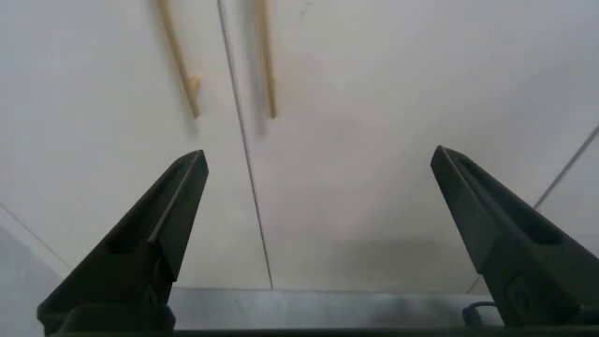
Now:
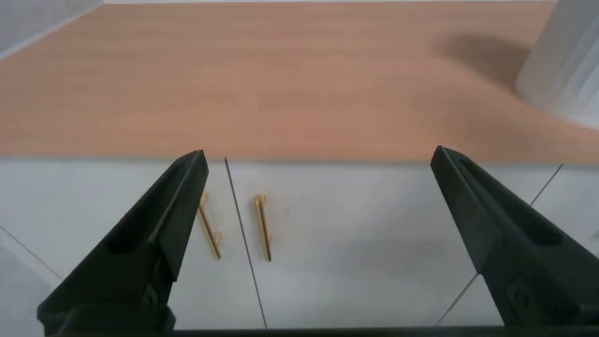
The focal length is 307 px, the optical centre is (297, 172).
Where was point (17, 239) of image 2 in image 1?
out of view
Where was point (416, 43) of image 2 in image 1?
out of view
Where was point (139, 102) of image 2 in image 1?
out of view
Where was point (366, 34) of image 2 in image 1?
out of view
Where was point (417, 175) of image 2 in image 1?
out of view
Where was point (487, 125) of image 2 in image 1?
out of view
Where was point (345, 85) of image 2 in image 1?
out of view
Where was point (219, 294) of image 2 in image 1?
[200, 216]
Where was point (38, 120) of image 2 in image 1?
out of view
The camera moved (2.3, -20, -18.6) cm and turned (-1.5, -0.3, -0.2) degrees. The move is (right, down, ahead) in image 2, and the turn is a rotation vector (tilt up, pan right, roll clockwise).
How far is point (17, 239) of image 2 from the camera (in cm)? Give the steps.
In image 1: out of view, so can't triangulate
Depth: about 47.1 cm
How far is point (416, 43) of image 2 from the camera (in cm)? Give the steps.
In image 1: out of view, so can't triangulate
Depth: about 54.0 cm
